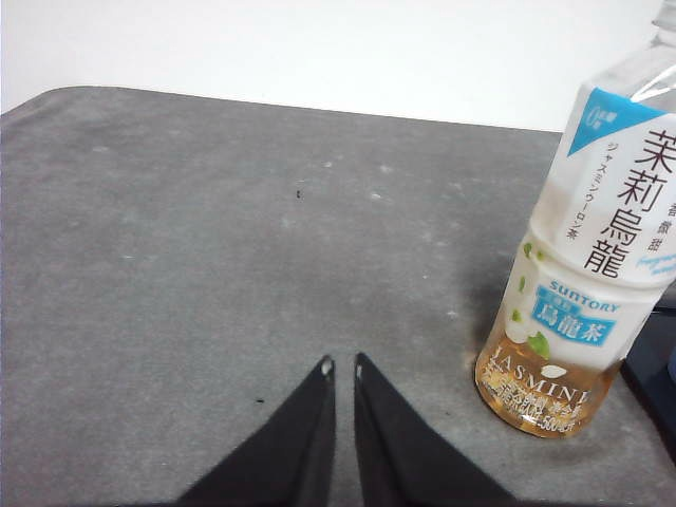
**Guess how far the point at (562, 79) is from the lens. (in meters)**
0.688

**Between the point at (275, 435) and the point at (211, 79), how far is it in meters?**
0.662

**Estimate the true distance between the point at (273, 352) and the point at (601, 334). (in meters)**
0.177

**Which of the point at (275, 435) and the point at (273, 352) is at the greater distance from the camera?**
point at (273, 352)

